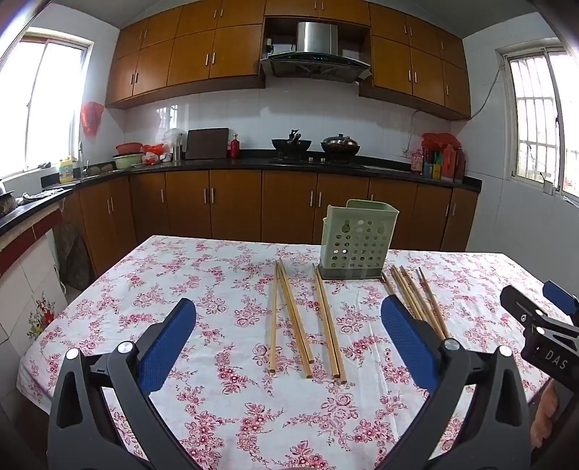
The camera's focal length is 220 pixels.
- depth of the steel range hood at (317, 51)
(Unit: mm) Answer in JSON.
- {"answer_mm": 1347}
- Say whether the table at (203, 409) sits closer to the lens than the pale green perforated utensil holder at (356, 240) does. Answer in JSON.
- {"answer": true}
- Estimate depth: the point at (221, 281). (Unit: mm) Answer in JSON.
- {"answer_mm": 386}
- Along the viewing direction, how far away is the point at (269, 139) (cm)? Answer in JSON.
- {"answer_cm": 190.9}
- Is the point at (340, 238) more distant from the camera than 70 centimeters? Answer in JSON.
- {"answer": false}
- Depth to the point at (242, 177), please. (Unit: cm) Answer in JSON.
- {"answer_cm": 147.9}
